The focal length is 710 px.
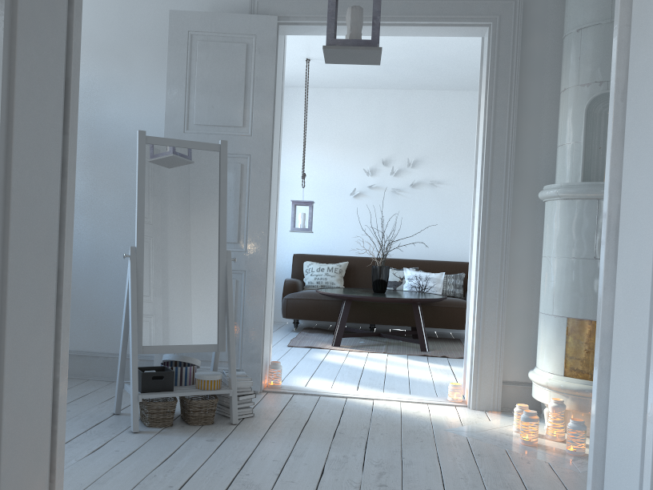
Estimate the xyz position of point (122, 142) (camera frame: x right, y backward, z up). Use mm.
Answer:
(-1323, -4587, 663)

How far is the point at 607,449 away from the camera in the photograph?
5.07 feet

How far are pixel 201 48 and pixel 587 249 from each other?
2541 millimetres

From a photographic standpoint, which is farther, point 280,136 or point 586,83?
point 280,136

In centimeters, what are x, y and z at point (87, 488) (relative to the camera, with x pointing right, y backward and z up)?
(-89, -261, -91)

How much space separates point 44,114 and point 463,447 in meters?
2.60

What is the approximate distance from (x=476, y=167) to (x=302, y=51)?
2.94m

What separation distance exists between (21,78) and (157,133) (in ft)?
10.2

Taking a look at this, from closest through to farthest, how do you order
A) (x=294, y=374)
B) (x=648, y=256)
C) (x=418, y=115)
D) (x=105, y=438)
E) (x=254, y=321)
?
(x=648, y=256) < (x=105, y=438) < (x=254, y=321) < (x=294, y=374) < (x=418, y=115)

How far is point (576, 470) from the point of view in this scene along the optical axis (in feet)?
10.5

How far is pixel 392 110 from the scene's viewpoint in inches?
330

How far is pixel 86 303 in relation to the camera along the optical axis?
461cm

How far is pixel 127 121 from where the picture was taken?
15.0 ft

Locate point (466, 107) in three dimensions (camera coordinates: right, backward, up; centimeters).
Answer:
(162, -829, 158)

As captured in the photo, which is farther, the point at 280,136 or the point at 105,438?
the point at 280,136

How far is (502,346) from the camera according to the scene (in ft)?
14.0

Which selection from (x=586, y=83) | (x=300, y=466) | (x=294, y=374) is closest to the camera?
(x=300, y=466)

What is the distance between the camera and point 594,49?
381 centimetres

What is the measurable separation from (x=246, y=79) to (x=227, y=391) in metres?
1.93

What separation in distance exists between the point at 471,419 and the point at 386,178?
468cm

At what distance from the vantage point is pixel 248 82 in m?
4.40

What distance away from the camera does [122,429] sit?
11.3 ft

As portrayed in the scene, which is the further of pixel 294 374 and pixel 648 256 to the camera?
pixel 294 374
